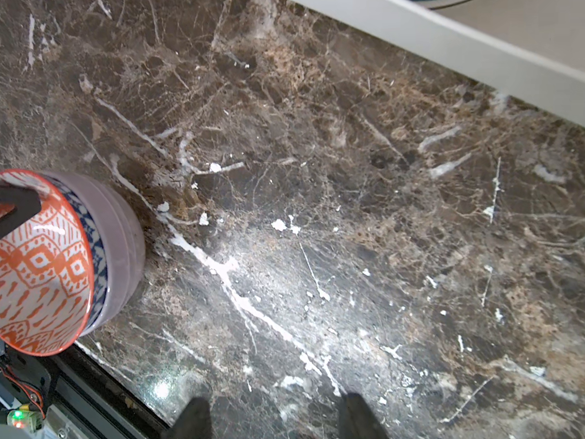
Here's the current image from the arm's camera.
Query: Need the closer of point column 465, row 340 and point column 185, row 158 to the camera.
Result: point column 465, row 340
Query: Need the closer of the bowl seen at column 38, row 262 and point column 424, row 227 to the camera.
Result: point column 424, row 227
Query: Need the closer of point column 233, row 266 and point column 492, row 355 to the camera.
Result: point column 492, row 355
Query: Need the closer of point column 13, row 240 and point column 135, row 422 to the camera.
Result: point column 13, row 240
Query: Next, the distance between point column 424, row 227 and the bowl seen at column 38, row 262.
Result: 11.6in
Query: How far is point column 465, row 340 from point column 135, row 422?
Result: 12.2in
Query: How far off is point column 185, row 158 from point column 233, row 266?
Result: 3.4in
